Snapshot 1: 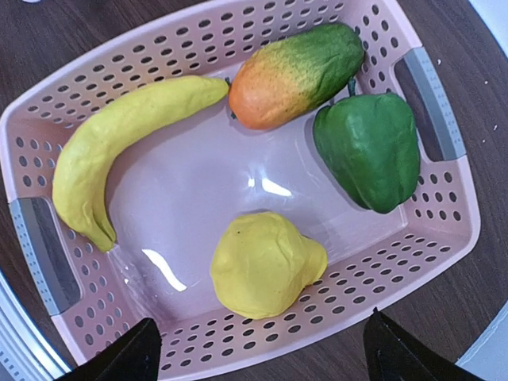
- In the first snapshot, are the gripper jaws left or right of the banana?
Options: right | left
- right
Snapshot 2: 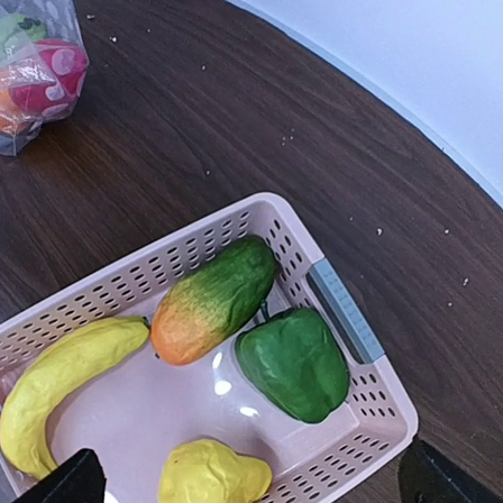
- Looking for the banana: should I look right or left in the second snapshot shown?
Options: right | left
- left
